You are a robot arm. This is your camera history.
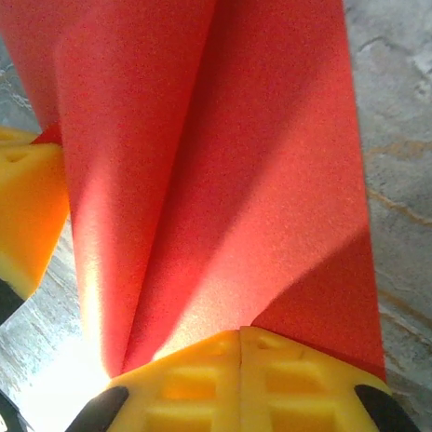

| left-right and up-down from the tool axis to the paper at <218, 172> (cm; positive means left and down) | (0.5, -4.6) |
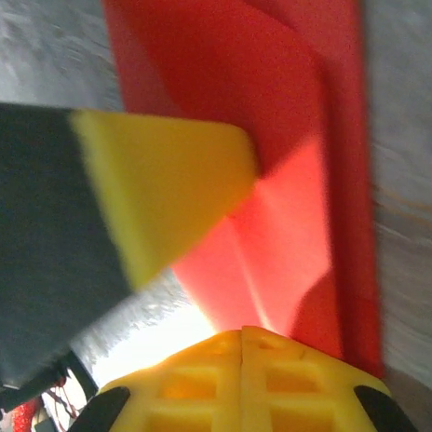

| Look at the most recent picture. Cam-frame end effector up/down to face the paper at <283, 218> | up |
